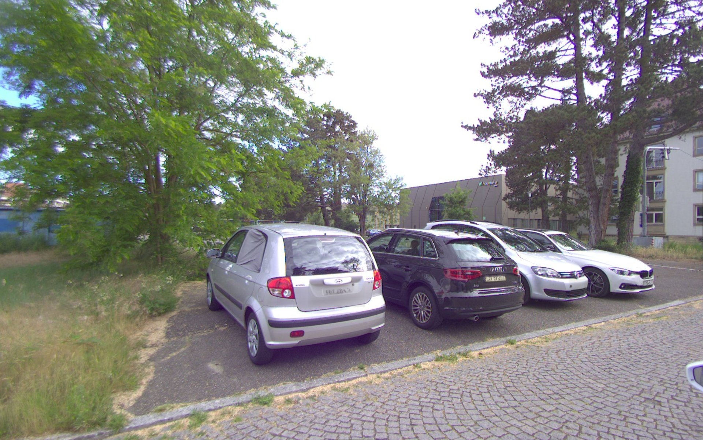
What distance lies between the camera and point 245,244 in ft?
15.3

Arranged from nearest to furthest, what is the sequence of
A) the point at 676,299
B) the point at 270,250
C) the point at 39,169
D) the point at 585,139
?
the point at 270,250, the point at 39,169, the point at 676,299, the point at 585,139

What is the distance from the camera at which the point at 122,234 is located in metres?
7.50

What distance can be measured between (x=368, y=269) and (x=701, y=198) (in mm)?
48974

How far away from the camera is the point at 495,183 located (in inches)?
2341

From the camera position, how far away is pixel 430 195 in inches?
2884

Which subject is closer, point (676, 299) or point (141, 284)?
point (141, 284)

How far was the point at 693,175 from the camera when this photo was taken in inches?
1506

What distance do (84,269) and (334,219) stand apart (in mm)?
41973

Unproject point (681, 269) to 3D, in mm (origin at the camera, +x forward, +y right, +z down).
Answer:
(12838, 11648, 1607)

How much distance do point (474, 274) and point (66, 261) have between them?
8982 millimetres

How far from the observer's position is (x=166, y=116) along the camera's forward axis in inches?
215

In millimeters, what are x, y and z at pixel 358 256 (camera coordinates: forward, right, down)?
(4628, 51, 410)

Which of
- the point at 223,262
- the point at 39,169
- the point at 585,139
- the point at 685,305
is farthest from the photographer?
the point at 585,139

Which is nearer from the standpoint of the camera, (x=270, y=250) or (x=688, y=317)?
(x=270, y=250)

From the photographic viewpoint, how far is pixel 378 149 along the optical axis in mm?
45479

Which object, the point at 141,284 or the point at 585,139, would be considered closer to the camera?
the point at 141,284

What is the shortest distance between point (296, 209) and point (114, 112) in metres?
41.6

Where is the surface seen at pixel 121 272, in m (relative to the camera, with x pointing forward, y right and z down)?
(7.60, -4.89, 1.02)

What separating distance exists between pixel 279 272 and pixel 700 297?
10370 millimetres

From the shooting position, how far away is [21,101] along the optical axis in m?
8.32

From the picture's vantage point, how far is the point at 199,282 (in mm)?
8207

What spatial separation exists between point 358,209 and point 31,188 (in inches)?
1699
